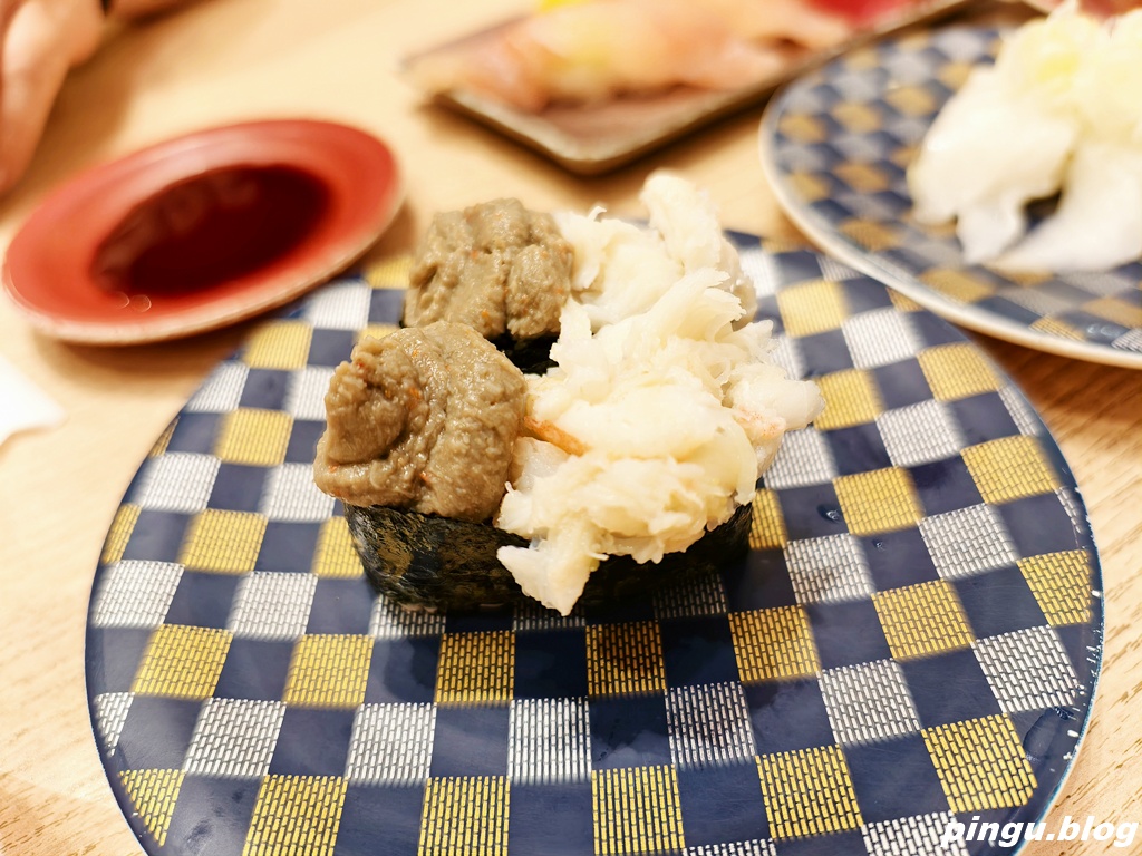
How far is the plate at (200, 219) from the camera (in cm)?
20.0
